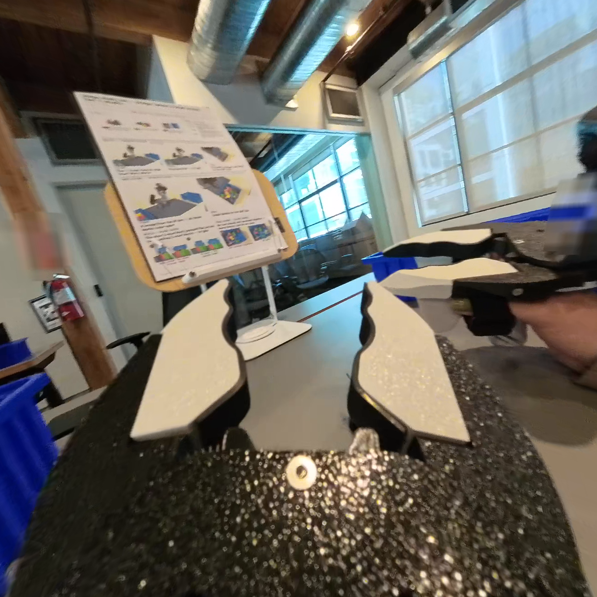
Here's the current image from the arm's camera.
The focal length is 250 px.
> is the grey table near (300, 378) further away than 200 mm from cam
Yes
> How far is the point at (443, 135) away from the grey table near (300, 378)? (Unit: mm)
My estimate is 4590 mm.
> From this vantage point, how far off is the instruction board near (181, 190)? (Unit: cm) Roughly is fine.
Approximately 50 cm.
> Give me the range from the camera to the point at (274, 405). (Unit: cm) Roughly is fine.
The depth is 28 cm.
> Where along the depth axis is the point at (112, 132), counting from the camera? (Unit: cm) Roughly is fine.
Around 48 cm.
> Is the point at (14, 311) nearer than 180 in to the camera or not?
Yes
